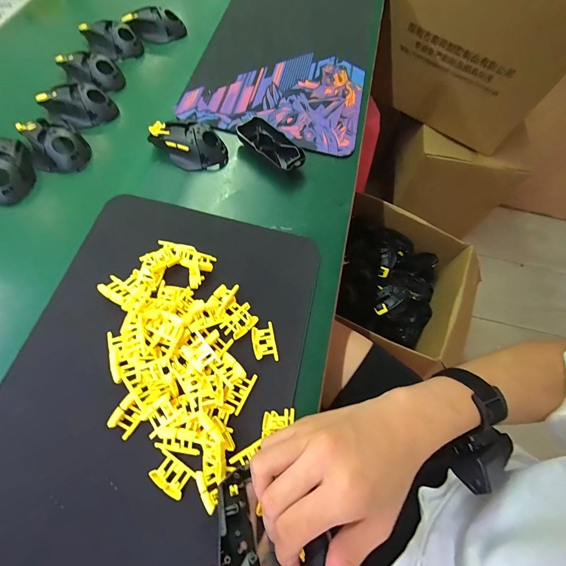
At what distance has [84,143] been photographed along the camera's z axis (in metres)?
0.448

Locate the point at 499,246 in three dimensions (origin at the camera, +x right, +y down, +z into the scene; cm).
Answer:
(100.5, -16.9, 140.1)

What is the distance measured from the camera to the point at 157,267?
361 millimetres

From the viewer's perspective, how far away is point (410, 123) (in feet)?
3.545

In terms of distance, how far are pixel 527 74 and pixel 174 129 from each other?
88.4 centimetres

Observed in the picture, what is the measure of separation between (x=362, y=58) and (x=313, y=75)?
4.49 inches

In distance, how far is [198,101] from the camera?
0.500 m

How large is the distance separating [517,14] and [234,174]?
815 mm

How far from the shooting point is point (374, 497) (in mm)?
199

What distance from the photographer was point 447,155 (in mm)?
1030

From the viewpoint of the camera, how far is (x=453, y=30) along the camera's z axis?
889 millimetres

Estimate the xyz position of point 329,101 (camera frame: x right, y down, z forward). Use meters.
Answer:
(0.082, -0.321, 0.534)

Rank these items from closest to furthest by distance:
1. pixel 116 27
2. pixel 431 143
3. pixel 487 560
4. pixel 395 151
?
pixel 487 560 < pixel 116 27 < pixel 431 143 < pixel 395 151

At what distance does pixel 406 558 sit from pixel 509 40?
108.9 centimetres

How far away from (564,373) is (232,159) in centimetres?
48.5

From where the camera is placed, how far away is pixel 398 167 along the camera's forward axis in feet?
4.159

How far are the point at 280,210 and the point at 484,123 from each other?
3.158ft

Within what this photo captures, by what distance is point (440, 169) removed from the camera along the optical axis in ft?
3.666

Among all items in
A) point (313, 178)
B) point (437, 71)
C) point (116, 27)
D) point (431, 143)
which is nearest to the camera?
point (313, 178)

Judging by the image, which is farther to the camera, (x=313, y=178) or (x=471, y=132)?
(x=471, y=132)

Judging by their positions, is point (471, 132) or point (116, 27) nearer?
point (116, 27)

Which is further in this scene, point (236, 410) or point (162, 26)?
point (162, 26)

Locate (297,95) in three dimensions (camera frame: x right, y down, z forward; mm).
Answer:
(26, -328, 529)
